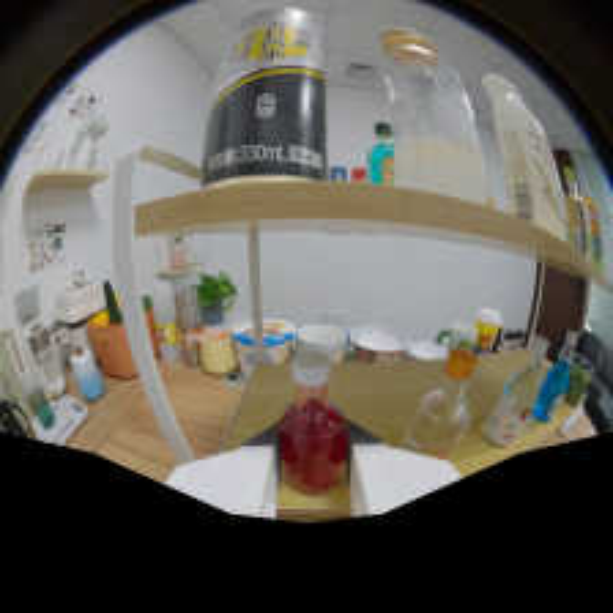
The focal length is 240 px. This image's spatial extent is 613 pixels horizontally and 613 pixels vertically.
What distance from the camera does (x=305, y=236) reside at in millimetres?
1805

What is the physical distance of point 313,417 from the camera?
10.0cm

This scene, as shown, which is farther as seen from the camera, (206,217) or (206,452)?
(206,452)

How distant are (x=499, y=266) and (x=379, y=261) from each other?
1.375 meters

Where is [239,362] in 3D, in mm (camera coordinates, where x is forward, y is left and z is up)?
(526, 154, -125)

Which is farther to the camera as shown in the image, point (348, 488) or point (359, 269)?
point (359, 269)

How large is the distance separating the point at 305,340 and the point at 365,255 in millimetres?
1488

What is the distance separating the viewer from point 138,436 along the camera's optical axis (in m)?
0.301

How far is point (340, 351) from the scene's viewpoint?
1.690 feet

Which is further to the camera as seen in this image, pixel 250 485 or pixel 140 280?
pixel 140 280

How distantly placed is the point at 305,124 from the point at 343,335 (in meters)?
0.505

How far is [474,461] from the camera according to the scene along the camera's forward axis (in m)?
0.121

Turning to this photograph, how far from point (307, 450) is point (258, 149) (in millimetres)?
124

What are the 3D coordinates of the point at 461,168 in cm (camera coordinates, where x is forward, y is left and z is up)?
(7.2, -6.6, 6.0)

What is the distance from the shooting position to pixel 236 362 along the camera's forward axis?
0.550 metres

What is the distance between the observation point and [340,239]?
1804 mm

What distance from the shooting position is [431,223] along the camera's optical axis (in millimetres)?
62

